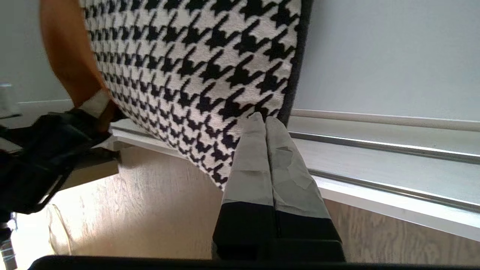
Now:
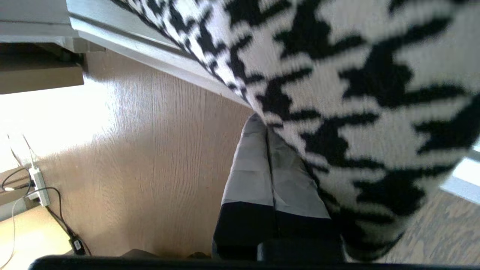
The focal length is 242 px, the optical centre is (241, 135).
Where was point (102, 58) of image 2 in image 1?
[132, 152]
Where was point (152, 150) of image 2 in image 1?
[173, 216]
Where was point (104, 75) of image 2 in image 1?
[134, 164]
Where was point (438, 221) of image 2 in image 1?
[370, 230]
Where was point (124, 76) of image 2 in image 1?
[149, 162]
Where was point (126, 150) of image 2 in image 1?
[152, 221]
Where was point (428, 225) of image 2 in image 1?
[365, 235]
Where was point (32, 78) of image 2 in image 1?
[84, 174]
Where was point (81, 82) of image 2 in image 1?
[117, 171]
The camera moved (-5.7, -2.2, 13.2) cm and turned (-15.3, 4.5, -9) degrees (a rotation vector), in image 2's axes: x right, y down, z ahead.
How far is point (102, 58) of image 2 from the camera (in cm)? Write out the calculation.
In image 1: (132, 152)
Lens distortion: small
Corrected for the turn = (132, 152) rotated by (15.3, -4.5, 9) degrees = (109, 66)
Parallax in y = 66 - 58 = 8 px, too small to triangulate
Estimated depth ≈ 49.4 cm
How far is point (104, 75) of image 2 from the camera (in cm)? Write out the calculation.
In image 1: (134, 164)
Lens distortion: small
Corrected for the turn = (134, 164) rotated by (15.3, -4.5, 9) degrees = (111, 79)
Parallax in x = 111 - 104 = 7 px, too small to triangulate
Estimated depth ≈ 50.9 cm
